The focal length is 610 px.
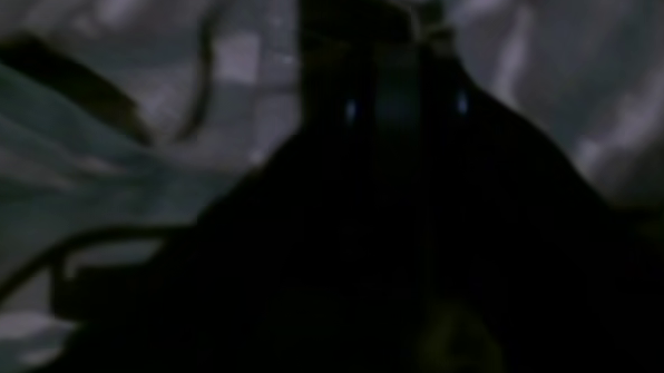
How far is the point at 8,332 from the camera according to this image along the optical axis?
157 mm

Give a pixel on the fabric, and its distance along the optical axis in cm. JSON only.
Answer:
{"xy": [591, 42], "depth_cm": 17.5}

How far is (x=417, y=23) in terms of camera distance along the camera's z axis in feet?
0.558

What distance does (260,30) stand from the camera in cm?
16.5

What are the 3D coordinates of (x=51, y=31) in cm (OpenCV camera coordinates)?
(-6.8, -3.9, 15.7)

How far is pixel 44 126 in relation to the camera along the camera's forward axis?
0.158m

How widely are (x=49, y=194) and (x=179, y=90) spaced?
0.039 meters

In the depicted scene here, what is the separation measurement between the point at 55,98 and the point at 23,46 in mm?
15

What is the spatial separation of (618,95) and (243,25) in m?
0.113

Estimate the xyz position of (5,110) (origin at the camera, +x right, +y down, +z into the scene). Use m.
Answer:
(-0.077, -0.019, 0.156)

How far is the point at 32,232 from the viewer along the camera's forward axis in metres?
0.158

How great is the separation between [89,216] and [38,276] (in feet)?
0.056

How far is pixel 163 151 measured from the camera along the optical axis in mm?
161

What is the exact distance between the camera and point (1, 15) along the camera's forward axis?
15.5cm

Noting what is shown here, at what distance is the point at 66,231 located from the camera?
6.24 inches
